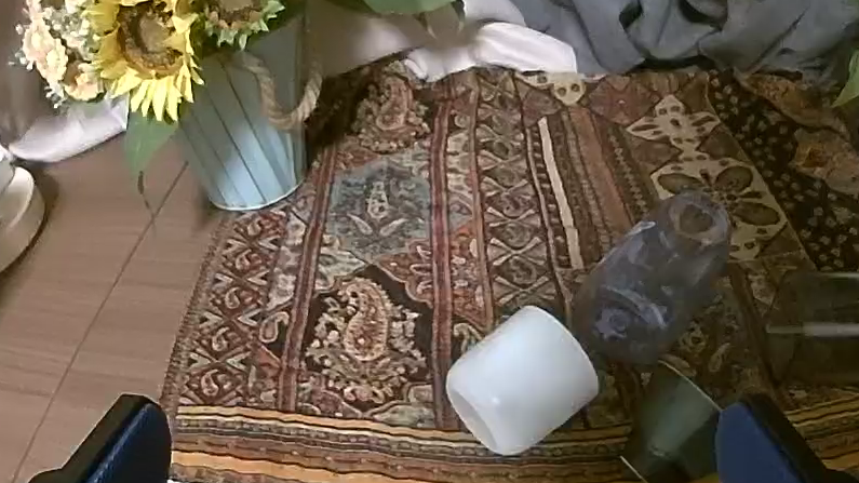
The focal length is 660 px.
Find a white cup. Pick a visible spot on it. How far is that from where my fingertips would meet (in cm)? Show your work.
Where the fingertips would meet: at (441, 379), depth ≈ 13.1 cm
White cup: at (513, 386), depth ≈ 33.5 cm
Forward = object depth - fingertip depth = 33.5 - 13.1 = 20.4 cm
Right of the fingertips ≈ 3.7 cm
Down from the fingertips ≈ 5.8 cm
Straight-line distance = √(forward² + right² + down²) = √(20.4² + 3.7² + 5.8²) = 21.5 cm
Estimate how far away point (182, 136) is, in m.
0.506
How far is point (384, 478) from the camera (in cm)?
35.6
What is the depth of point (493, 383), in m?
0.336
